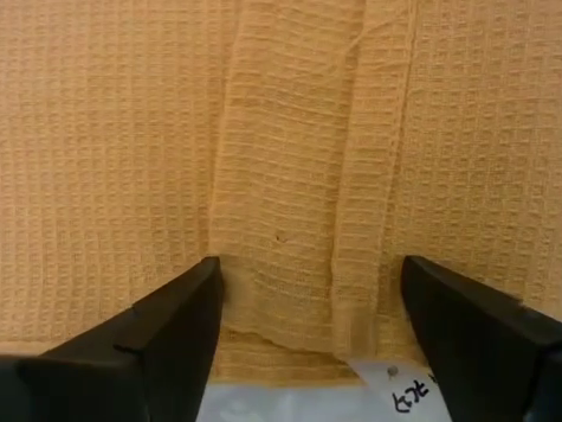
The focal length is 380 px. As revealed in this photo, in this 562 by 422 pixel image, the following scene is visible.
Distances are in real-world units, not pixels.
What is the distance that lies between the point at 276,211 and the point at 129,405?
0.209 ft

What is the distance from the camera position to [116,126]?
11.3 cm

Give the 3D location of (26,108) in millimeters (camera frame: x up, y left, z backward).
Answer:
(31, 77, -115)

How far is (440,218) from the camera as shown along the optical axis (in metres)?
0.105

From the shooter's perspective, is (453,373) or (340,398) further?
(340,398)

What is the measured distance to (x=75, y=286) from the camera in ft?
0.371

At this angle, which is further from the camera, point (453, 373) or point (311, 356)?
point (311, 356)

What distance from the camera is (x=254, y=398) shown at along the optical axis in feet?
0.365

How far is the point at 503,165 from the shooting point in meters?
0.105

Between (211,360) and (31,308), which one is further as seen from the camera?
(31,308)

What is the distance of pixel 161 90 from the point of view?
11.3cm

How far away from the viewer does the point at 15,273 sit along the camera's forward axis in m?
0.114

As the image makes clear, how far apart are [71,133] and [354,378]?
0.359 feet

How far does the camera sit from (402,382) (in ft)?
0.346

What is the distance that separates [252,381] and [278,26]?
0.330ft

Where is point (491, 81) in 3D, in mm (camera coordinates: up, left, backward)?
(36, -58, -105)

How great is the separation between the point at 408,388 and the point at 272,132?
0.081 meters

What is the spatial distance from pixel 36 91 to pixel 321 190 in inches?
3.56

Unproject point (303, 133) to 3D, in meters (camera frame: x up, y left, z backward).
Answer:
(0.022, -0.006, -0.108)

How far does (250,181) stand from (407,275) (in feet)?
0.168

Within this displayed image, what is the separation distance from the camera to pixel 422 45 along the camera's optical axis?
0.105m
